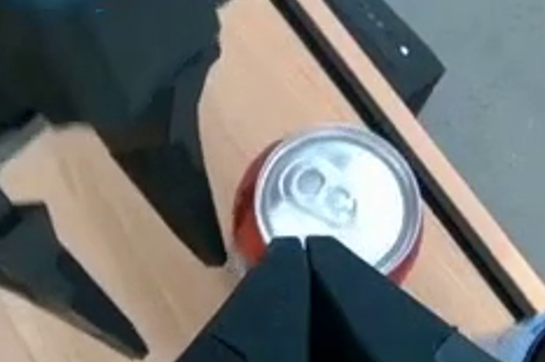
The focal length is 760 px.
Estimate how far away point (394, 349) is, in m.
0.071
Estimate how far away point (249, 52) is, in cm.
40.4
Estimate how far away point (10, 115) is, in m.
0.204
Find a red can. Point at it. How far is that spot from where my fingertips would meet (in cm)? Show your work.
Where the fingertips would meet: pixel (315, 263), depth ≈ 10.9 cm
Red can: pixel (330, 181), depth ≈ 25.3 cm
Forward = object depth − fingertip depth = 25.3 − 10.9 = 14.4 cm
Right of the fingertips ≈ 1.9 cm
Down from the fingertips ≈ -0.3 cm
Distance = √(forward² + right² + down²) = √(14.4² + 1.9² + (-0.3)²) = 14.5 cm
